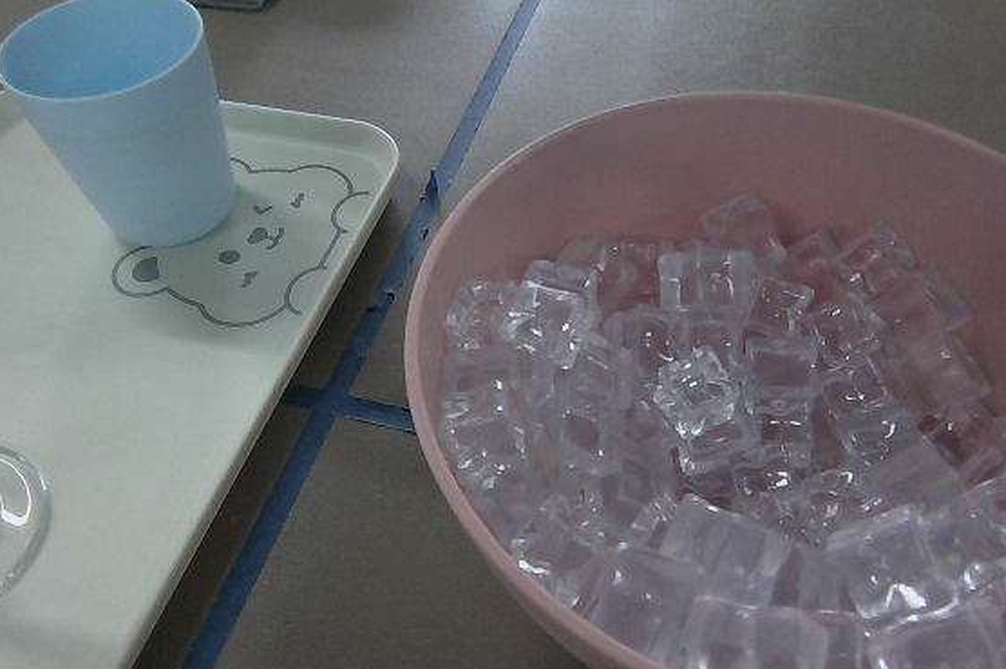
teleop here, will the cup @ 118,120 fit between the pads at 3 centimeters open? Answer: no
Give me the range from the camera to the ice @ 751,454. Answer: The depth is 25.0 centimeters.
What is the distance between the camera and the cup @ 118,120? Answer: 31.3 centimeters.
